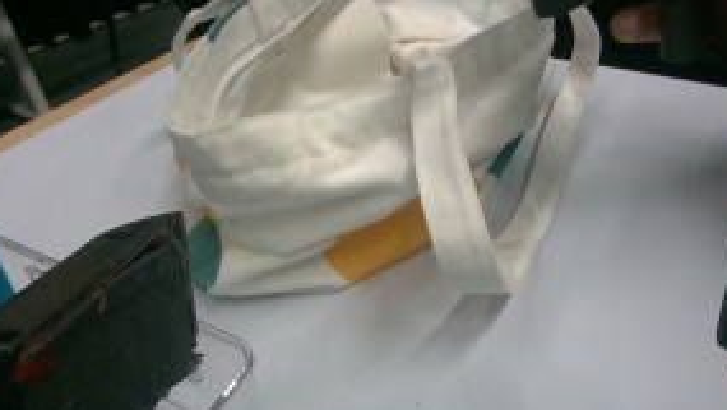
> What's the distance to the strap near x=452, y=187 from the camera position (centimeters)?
~23.3 cm.
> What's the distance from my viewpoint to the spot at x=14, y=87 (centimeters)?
~191.8 cm.
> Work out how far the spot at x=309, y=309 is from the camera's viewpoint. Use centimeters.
~29.3 cm.
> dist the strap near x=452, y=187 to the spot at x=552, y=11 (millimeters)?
~78 mm.
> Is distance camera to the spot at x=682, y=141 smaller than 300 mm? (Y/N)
N.
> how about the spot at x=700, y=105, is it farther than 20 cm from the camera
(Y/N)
Y.
